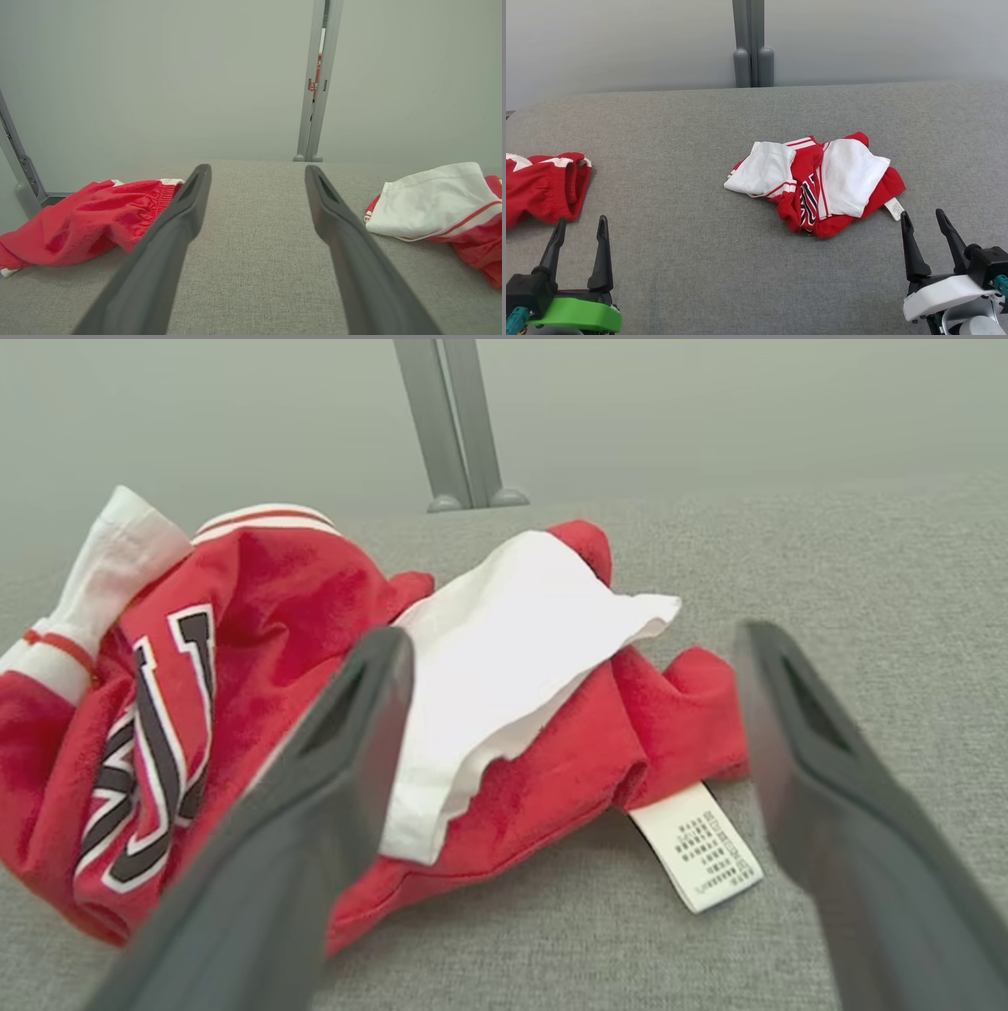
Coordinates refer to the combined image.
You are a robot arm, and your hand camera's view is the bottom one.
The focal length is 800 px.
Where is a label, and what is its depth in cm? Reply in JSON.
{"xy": [699, 845], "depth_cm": 21.5}
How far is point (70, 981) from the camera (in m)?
0.220
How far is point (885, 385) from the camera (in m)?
0.700
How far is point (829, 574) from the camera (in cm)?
34.1
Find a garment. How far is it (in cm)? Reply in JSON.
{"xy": [267, 653], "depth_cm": 25.0}
